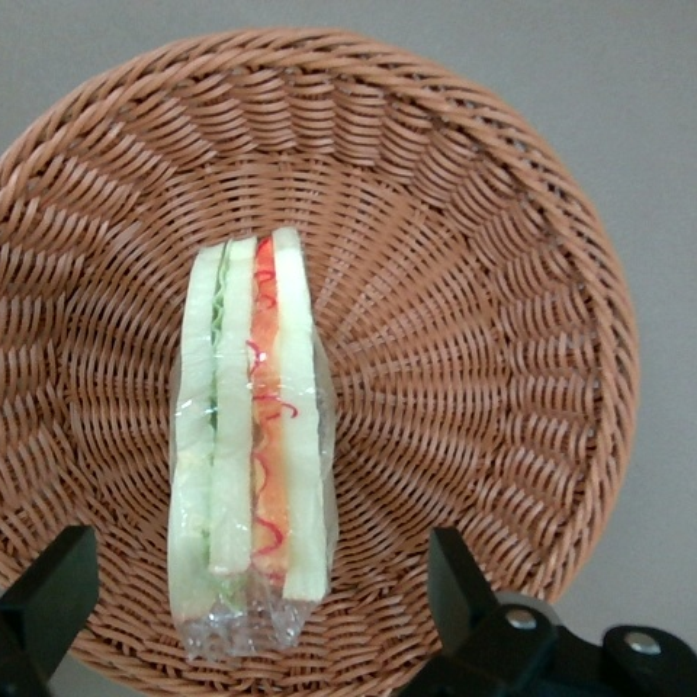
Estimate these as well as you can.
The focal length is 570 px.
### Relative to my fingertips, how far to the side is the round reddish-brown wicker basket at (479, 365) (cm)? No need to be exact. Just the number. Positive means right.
9

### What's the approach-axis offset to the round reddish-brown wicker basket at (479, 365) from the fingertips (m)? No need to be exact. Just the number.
0.11

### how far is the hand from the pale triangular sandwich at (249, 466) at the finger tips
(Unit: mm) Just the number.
24

